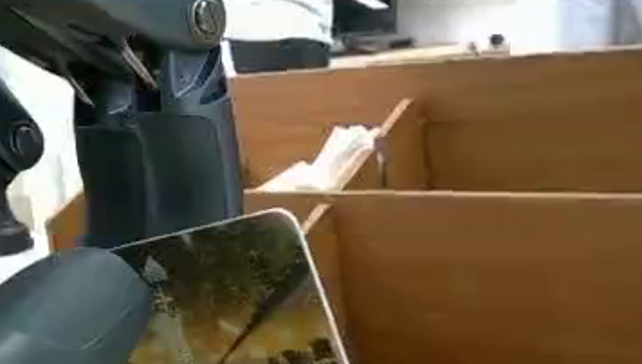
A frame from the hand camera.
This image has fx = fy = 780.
Prompt: Of the spot at (350, 136) and the spot at (615, 13), which is a longer way from the camera?
Response: spot at (615, 13)

Prompt: What's the distance from my viewpoint to the spot at (267, 155)? (in meters)
Response: 0.257

Prompt: What is the depth value of the spot at (554, 74)? (in meters)
Response: 0.217

Prompt: From the camera, how far is the spot at (408, 114)? (in meters)
Response: 0.228

